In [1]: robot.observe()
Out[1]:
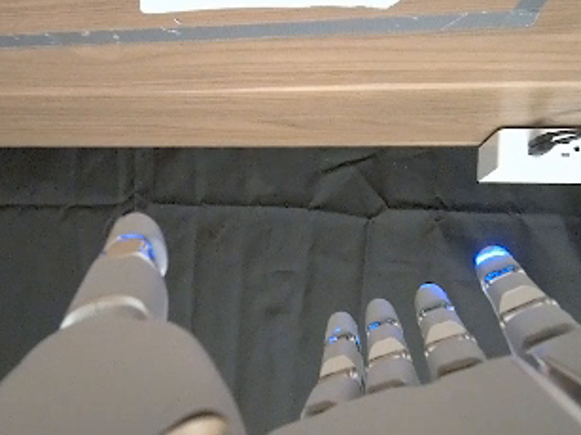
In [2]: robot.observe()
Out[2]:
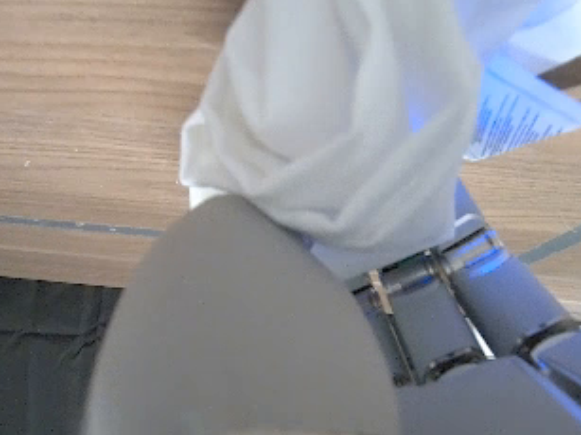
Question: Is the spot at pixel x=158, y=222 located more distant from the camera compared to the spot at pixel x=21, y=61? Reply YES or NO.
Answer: YES

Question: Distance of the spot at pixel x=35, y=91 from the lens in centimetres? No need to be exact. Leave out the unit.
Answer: 17

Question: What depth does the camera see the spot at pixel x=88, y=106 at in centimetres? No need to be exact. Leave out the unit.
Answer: 18

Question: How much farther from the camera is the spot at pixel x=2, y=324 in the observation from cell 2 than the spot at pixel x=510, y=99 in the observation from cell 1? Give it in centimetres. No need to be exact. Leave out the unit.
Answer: 19

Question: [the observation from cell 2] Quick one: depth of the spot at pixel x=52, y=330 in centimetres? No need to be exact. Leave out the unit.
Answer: 64

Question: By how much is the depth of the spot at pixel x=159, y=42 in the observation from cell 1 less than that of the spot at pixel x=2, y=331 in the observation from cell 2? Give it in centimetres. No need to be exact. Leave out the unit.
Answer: 27

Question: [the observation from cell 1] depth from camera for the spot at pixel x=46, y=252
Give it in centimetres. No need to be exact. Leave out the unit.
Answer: 74

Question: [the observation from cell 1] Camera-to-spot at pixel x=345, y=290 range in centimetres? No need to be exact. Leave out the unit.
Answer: 67

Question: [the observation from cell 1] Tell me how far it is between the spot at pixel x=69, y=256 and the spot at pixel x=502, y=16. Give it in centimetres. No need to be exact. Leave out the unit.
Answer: 71

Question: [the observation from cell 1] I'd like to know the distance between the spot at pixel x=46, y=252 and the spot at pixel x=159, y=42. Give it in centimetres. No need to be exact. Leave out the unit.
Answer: 53

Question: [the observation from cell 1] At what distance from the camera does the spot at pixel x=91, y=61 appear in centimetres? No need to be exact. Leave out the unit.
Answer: 40

